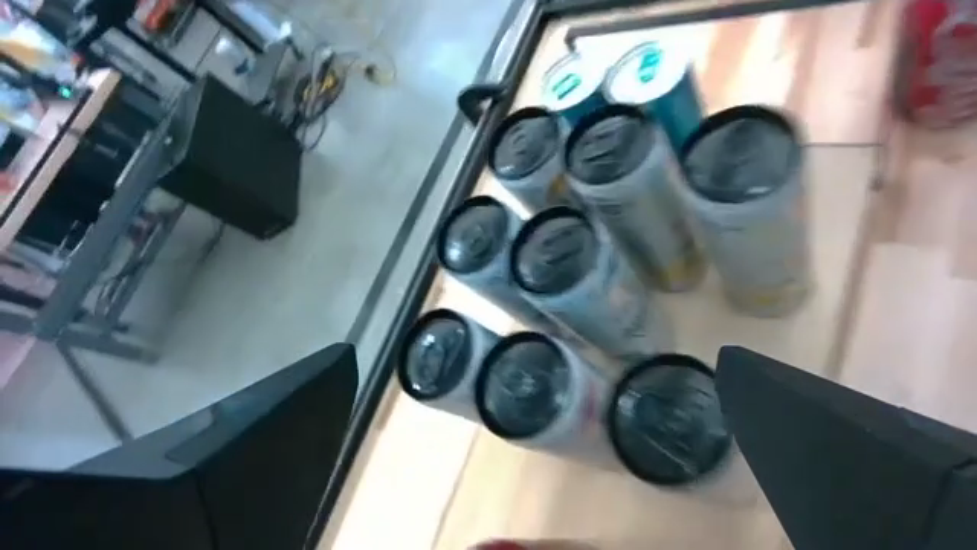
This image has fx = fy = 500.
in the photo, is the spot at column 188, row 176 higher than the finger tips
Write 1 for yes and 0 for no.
1.
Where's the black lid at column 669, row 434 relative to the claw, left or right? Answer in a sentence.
With the gripper as reference, the black lid at column 669, row 434 sits to the right.
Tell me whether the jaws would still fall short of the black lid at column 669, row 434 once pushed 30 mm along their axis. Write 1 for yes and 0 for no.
1
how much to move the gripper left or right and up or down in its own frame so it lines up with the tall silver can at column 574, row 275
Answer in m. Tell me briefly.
The gripper should go 0.031 m right and 0.029 m down.
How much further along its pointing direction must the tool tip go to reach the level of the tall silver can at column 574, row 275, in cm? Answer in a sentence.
Along where the gripper points, the separation between its tips and the tall silver can at column 574, row 275 is 14.2 cm.
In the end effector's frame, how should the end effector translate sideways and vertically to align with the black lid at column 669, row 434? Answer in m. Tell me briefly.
Move the gripper 0.061 m right and 0.071 m down.
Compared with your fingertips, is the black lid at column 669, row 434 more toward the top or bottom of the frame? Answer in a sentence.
The black lid at column 669, row 434 is closer to the bottom edge than the fingertips.
